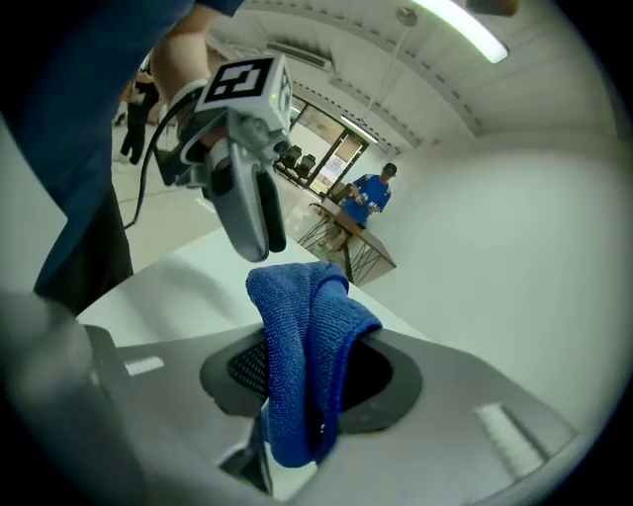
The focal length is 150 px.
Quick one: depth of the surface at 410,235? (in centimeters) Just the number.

143.3

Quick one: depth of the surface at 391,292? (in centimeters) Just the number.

124.9

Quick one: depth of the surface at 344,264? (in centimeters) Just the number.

236.9

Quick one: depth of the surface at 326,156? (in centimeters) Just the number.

394.5

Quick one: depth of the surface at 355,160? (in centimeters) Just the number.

392.2

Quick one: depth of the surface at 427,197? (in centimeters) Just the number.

148.5

